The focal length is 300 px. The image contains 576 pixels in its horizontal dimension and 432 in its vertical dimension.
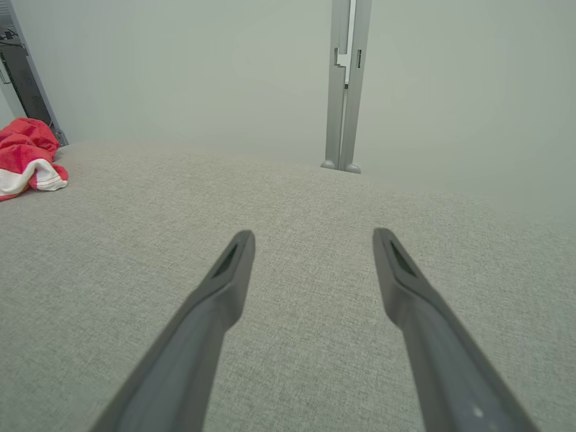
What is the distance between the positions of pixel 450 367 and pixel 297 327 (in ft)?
0.52

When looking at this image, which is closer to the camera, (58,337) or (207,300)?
(207,300)

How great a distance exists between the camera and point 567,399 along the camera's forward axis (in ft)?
0.53

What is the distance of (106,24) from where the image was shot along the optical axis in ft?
2.59

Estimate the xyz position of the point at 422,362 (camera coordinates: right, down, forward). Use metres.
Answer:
(0.031, 0.034, 0.066)

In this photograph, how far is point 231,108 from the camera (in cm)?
79.1

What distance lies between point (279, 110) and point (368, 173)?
10.85 inches

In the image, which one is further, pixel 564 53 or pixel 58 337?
pixel 564 53

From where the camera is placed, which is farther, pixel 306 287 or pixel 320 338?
pixel 306 287

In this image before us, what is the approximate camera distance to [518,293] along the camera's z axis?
0.23 meters

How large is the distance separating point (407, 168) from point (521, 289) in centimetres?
51.7

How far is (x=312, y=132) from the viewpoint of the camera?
2.447 feet

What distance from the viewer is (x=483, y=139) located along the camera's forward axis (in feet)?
2.00

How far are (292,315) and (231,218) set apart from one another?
137 millimetres

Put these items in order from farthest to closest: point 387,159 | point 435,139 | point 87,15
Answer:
1. point 87,15
2. point 387,159
3. point 435,139

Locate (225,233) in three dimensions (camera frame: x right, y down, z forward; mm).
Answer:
(-61, 17, 294)

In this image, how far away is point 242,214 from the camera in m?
0.32

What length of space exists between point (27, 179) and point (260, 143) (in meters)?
0.53

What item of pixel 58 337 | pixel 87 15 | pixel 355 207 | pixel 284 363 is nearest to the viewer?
pixel 284 363

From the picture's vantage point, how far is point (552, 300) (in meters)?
0.22

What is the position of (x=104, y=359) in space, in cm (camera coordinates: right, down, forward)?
(-12.2, 9.5, 19.8)

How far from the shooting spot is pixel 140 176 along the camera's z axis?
1.335 ft

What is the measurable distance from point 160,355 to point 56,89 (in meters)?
1.25
